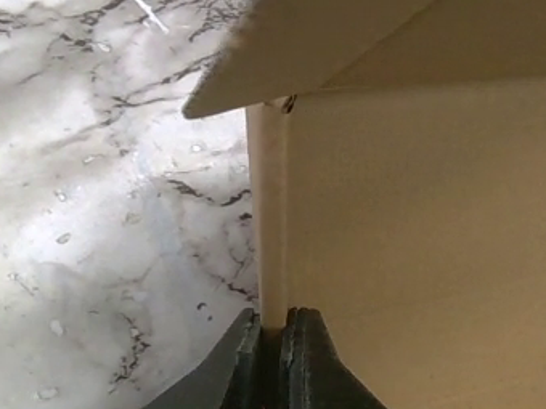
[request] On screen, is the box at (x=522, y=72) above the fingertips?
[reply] Yes.
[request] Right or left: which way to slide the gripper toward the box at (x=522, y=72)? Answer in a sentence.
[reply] I'd say right.
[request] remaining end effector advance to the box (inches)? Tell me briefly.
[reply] About 2.3 in.
